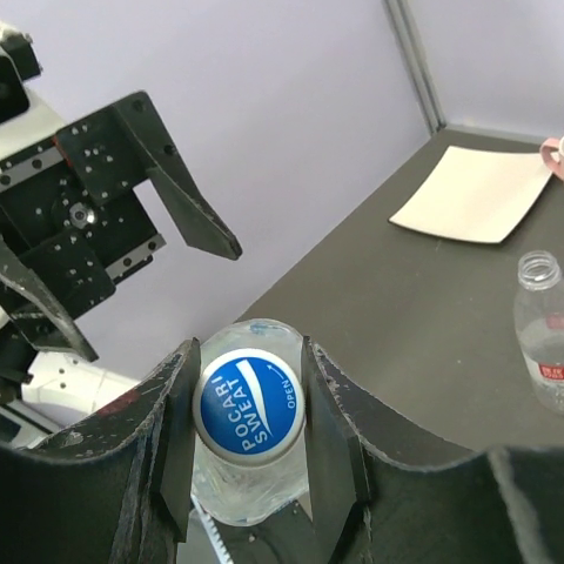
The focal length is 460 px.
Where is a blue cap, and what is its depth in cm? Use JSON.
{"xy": [248, 404], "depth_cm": 11.9}
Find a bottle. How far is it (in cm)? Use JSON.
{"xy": [554, 326], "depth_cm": 41.9}
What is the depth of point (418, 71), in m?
0.939
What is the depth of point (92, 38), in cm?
66.6
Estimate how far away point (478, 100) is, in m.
0.897
